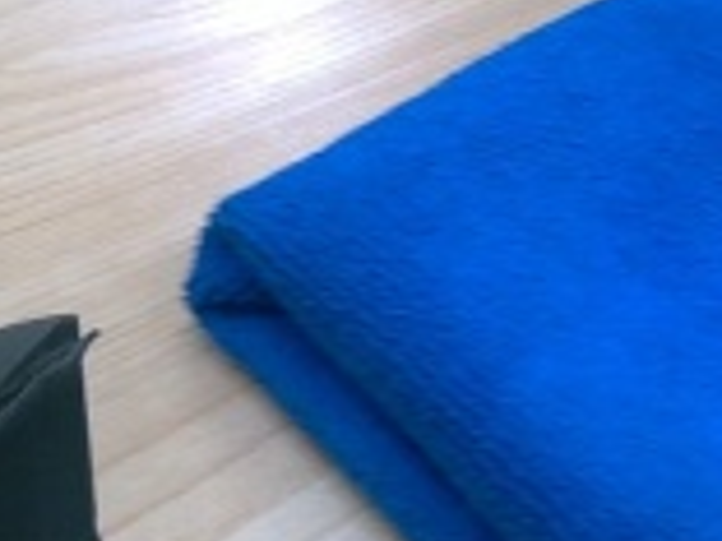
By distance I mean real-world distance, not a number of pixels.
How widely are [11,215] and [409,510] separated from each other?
0.328 ft

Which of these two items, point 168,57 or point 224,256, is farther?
point 168,57

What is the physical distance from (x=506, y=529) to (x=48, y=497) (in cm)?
7.2

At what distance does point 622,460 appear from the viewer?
0.14 meters

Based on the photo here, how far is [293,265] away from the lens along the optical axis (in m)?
0.16

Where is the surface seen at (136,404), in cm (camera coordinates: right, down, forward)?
(-3.8, 2.3, 17.1)

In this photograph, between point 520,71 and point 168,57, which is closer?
point 520,71

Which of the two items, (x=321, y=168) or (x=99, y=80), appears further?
(x=99, y=80)

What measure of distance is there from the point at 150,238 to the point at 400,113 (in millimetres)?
54

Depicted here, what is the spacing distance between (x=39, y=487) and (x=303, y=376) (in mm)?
81

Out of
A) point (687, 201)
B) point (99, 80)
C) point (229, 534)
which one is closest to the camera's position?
point (229, 534)

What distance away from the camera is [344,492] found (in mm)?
161

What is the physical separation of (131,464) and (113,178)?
6.6 centimetres

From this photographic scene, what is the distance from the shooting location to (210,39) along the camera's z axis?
0.23m

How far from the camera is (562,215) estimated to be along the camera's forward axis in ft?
0.56

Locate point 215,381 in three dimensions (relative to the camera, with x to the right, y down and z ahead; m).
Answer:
(-0.025, 0.019, 0.174)

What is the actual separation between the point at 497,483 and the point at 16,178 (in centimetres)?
11.9

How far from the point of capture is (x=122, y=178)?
0.20 meters

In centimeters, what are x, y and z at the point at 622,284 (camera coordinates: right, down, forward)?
(4.3, 0.2, 16.6)

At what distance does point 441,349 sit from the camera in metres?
0.15

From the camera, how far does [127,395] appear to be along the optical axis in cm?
17.1

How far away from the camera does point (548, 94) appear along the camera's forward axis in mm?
186

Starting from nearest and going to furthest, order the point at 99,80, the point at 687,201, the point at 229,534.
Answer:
the point at 229,534, the point at 687,201, the point at 99,80
